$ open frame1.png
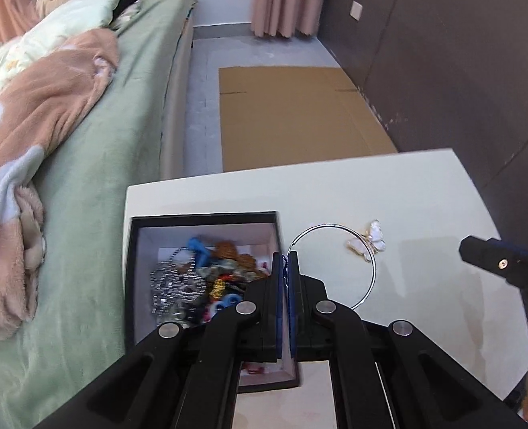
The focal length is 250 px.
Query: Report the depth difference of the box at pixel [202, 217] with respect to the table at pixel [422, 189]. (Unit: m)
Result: -0.088
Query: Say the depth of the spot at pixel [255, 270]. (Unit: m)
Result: 0.192
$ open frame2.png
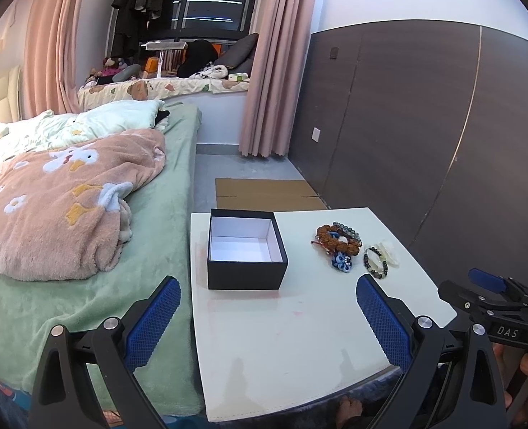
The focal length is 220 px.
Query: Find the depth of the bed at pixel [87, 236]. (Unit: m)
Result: 0.260
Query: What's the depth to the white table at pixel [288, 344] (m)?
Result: 0.245
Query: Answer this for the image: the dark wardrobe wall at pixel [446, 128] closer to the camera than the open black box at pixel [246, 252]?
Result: No
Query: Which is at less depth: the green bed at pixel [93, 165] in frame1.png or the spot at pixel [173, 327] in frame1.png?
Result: spot at pixel [173, 327] in frame1.png
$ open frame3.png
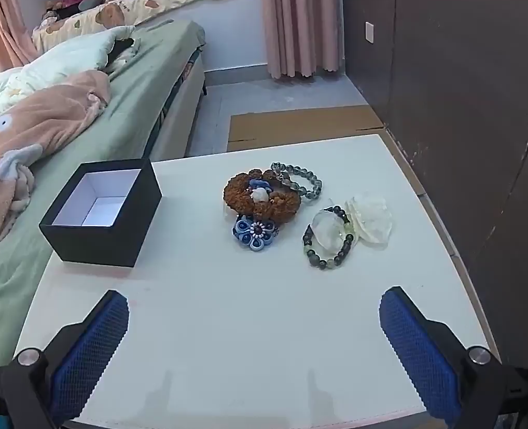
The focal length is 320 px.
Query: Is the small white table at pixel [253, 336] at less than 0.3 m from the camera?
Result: Yes
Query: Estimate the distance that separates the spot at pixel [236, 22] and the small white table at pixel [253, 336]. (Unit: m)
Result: 1.793
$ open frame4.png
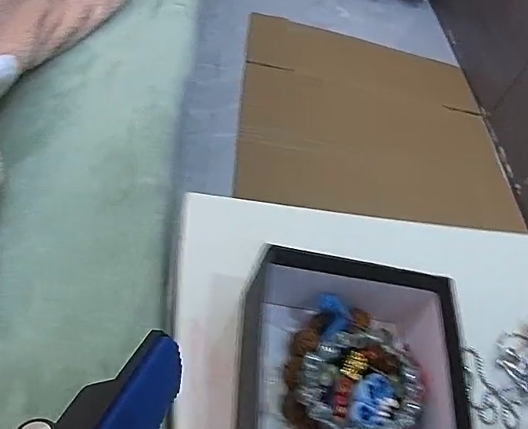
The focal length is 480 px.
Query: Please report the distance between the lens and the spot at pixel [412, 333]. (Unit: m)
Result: 0.264
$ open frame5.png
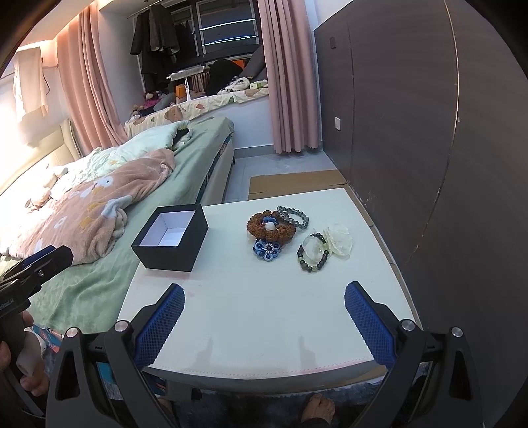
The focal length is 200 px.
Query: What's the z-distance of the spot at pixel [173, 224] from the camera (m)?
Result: 0.408
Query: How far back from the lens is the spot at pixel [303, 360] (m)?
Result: 0.193
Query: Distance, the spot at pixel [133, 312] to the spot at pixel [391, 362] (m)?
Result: 0.350
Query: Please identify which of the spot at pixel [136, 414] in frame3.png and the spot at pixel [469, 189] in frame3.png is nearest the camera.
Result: spot at pixel [136, 414] in frame3.png
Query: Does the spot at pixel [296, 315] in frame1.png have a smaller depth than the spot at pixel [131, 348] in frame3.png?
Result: Yes
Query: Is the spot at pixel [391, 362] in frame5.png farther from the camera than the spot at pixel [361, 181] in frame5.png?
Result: No
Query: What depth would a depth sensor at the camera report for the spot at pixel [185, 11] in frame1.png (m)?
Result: 0.731
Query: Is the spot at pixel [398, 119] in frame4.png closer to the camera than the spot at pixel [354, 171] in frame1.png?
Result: No
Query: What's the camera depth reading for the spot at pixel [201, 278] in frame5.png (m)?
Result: 0.313
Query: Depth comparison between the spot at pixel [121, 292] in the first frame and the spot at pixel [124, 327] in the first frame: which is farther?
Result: spot at pixel [121, 292] in the first frame
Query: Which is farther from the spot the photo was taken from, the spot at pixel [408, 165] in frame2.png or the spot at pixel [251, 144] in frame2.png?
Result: spot at pixel [251, 144] in frame2.png
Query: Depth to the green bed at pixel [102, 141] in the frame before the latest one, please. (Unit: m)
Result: 0.328
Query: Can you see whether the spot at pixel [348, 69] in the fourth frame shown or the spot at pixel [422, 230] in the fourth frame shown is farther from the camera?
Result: spot at pixel [348, 69] in the fourth frame shown
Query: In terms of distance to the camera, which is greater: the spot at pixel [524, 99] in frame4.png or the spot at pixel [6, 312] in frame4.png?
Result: spot at pixel [524, 99] in frame4.png
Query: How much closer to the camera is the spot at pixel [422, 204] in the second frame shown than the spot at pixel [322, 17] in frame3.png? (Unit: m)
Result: 0.770
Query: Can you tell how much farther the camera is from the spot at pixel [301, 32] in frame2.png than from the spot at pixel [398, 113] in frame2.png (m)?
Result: 0.499
